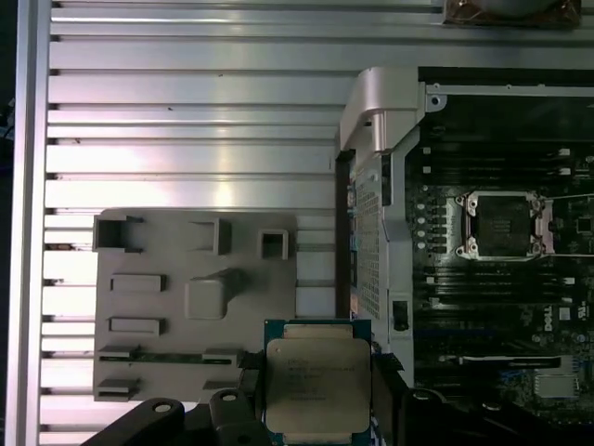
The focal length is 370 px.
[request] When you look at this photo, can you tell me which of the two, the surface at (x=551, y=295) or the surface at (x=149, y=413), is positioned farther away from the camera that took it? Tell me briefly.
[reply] The surface at (x=551, y=295) sits farther back.
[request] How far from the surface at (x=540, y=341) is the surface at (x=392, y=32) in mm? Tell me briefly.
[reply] About 382 mm, straight-line.
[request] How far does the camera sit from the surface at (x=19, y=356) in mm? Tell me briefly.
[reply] I'd estimate 400 mm.
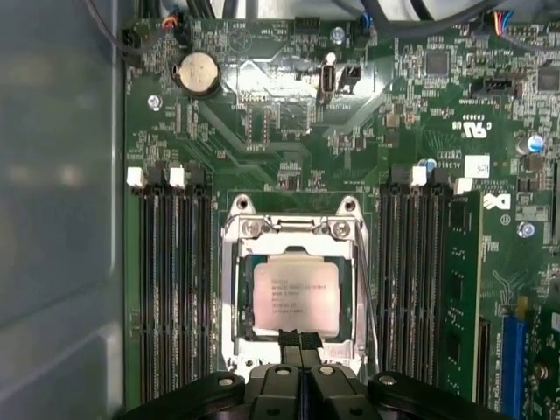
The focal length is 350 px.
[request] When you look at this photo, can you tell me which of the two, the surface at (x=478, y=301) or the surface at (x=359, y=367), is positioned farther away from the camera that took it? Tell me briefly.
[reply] The surface at (x=359, y=367) sits farther back.
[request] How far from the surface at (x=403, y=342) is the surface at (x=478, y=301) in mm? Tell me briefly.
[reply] About 49 mm, straight-line.
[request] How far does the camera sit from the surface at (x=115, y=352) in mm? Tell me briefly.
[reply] I'd estimate 183 mm.
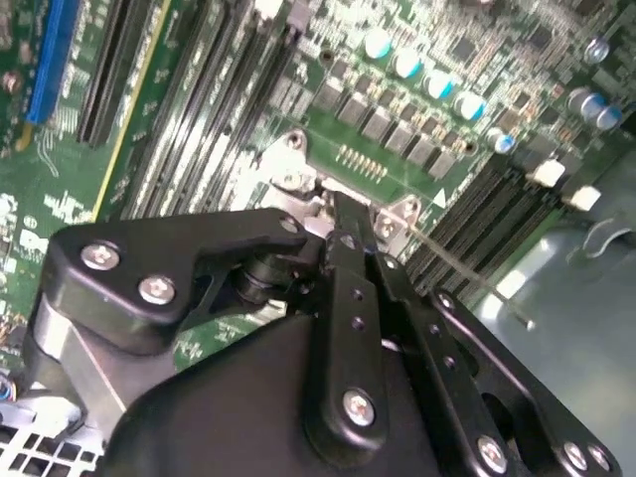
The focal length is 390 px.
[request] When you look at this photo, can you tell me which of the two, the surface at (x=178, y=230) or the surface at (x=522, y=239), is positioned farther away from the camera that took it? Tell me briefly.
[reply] The surface at (x=522, y=239) sits farther back.
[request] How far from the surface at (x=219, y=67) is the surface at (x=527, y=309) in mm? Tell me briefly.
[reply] About 165 mm, straight-line.
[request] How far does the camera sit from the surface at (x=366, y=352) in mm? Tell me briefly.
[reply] I'd estimate 75 mm.
